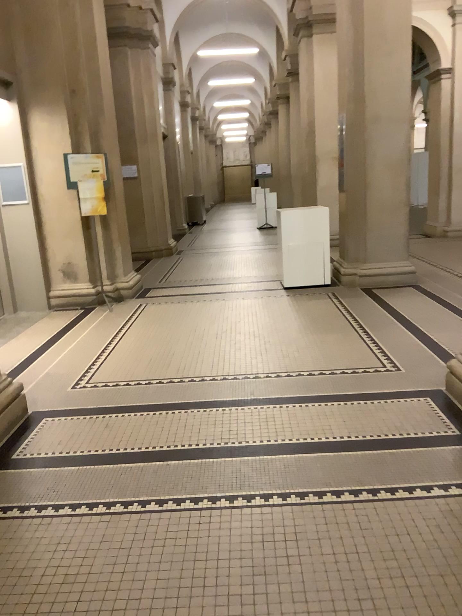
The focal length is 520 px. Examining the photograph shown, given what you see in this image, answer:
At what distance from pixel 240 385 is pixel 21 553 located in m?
1.84

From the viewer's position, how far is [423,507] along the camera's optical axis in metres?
2.16

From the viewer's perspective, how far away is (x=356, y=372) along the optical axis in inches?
146

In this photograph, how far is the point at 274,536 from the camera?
2064 millimetres

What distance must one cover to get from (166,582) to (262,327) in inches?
126

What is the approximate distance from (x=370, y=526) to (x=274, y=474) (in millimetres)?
532

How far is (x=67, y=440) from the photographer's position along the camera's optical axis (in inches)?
116

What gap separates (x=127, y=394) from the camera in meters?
3.57

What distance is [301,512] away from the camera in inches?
86.2

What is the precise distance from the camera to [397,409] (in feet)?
10.1

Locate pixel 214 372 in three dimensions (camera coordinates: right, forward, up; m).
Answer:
(-0.13, 3.88, -0.50)

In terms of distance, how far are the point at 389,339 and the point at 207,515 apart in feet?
8.70

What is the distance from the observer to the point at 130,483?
97.3 inches

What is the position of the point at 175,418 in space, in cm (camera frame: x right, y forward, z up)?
(-34, 315, -69)

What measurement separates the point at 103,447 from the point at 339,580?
1.49m

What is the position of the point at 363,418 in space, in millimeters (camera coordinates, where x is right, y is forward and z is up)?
(766, 3008, -656)

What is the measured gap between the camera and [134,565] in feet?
6.42
